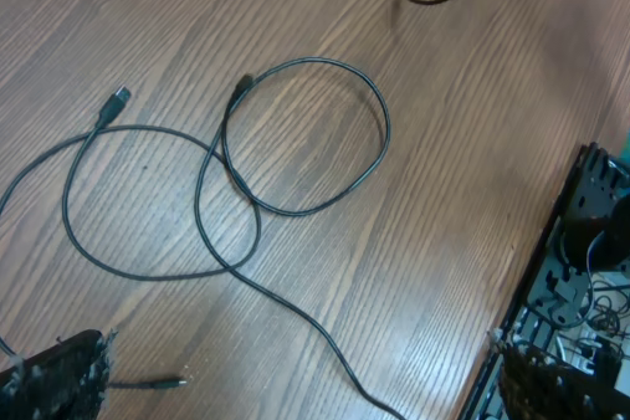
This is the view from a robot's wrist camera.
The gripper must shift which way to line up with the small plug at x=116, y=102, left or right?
Left.
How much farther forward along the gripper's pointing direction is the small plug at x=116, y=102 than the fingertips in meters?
0.340 m.
